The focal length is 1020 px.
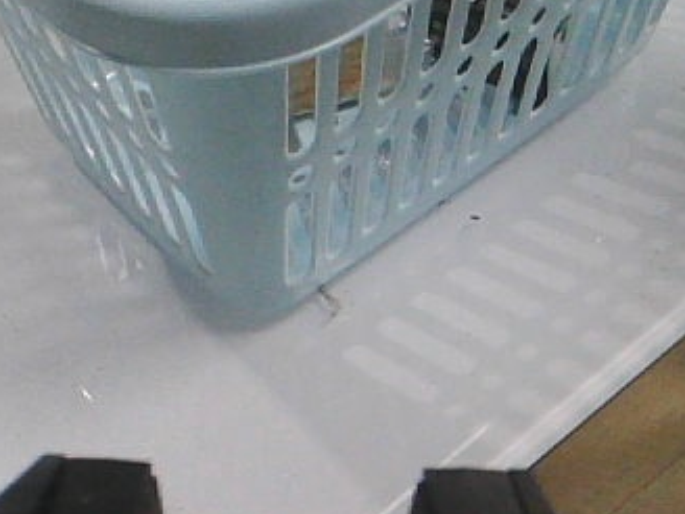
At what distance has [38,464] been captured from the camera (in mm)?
110

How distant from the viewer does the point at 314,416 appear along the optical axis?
387mm

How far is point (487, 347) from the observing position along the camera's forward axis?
406 millimetres

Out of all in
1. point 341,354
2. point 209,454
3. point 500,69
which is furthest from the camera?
point 500,69

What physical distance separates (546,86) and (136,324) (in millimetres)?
200

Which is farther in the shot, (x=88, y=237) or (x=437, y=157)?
(x=88, y=237)

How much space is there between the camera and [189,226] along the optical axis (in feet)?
1.221

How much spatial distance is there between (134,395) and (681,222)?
9.40 inches

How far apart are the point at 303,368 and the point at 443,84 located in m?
0.121

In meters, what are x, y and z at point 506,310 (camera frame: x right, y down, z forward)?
(0.066, 0.022, 0.417)

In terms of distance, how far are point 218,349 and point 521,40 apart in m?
0.166

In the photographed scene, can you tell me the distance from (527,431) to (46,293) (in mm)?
203

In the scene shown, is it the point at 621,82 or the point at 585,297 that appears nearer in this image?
the point at 585,297

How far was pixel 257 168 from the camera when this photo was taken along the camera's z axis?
32.3cm

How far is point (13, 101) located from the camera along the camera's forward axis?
0.493 m

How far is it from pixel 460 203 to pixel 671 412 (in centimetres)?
93.3

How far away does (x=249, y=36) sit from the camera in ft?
0.835

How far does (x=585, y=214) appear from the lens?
446 mm

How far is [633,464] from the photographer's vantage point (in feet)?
4.079

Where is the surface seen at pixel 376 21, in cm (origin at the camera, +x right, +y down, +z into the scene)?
(0.9, -6.3, 27.7)

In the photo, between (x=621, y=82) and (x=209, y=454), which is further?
(x=621, y=82)

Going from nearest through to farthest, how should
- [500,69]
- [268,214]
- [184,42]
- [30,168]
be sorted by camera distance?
[184,42], [268,214], [500,69], [30,168]

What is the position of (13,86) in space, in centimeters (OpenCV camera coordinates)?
(-16.1, -8.3, 50.0)
